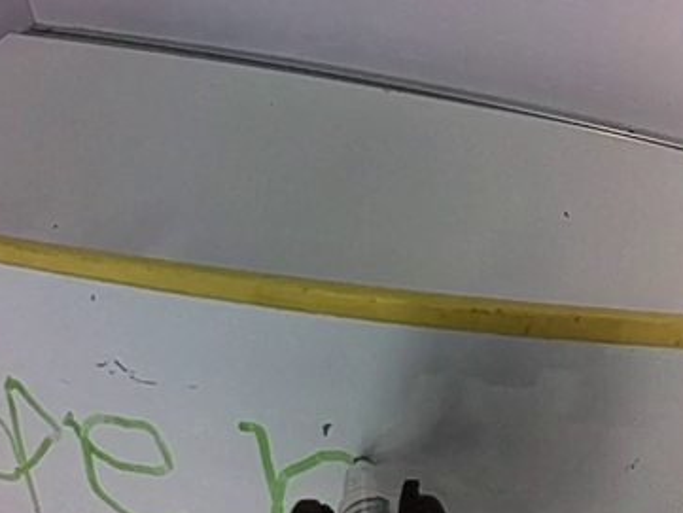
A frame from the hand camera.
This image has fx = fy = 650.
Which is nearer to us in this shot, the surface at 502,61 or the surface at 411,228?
Of the two, the surface at 502,61 and the surface at 411,228, the one nearest the camera is the surface at 411,228.

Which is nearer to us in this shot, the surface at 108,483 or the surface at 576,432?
Of the two, the surface at 108,483 and the surface at 576,432, the one nearest the camera is the surface at 576,432.

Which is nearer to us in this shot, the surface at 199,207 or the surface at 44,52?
Of the two, the surface at 199,207 and the surface at 44,52, the one nearest the camera is the surface at 199,207.

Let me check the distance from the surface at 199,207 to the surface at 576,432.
The 3D distance between the surface at 199,207 and the surface at 576,432 comes to 36.3 centimeters.

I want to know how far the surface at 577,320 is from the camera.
The surface at 577,320 is at a depth of 12.4 centimeters.

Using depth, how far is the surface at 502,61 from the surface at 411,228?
As the crow flies, the surface at 502,61 to the surface at 411,228 is 19.2 centimeters.

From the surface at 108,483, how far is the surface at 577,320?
Measured in 3D, the distance from the surface at 108,483 to the surface at 577,320 is 12.9 centimeters.

